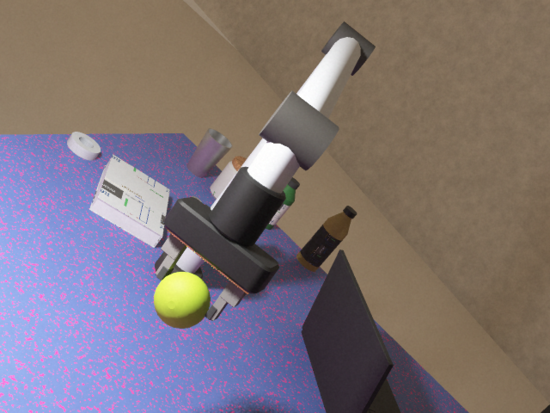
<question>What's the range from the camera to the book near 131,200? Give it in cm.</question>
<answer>142</answer>
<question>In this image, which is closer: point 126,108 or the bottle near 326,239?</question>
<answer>bottle near 326,239</answer>
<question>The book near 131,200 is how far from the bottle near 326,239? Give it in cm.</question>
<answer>50</answer>
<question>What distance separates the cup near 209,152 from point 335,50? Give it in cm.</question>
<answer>63</answer>
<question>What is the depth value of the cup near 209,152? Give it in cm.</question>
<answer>176</answer>
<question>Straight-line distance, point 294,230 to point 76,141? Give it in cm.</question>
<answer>268</answer>
